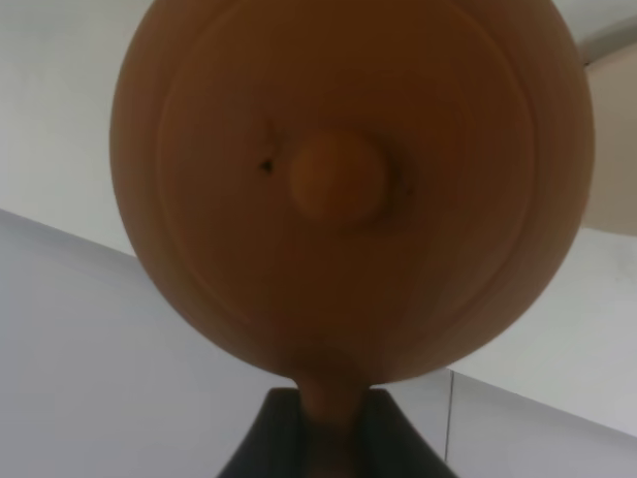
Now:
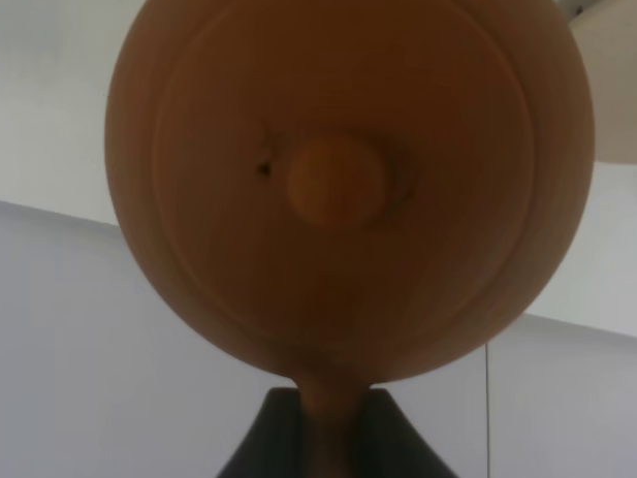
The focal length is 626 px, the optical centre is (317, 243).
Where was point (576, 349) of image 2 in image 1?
[535, 427]
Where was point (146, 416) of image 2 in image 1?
[73, 445]
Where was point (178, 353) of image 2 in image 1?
[119, 381]
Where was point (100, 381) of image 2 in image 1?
[30, 400]
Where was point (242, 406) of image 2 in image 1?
[179, 446]
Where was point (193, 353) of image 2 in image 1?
[135, 383]
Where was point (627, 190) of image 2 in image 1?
[603, 266]
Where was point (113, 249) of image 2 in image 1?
[67, 260]
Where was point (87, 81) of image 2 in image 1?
[68, 79]
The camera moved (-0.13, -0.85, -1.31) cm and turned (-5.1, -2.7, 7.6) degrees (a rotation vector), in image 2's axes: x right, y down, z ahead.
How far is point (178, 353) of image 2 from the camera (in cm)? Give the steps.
Match in image 1: (119, 381)
Lens distortion: small
Corrected for the turn = (119, 381) rotated by (5.1, 2.7, -7.6) degrees = (170, 344)
Parallax in y = 344 - 353 = -9 px, too small to triangulate
Depth by eye ≈ 38.7 cm
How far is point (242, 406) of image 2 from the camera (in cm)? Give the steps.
Match in image 1: (179, 446)
Lens distortion: small
Corrected for the turn = (179, 446) rotated by (5.1, 2.7, -7.6) degrees = (236, 399)
Parallax in y = 399 - 406 = -7 px, too small to triangulate
Depth by eye ≈ 39.2 cm
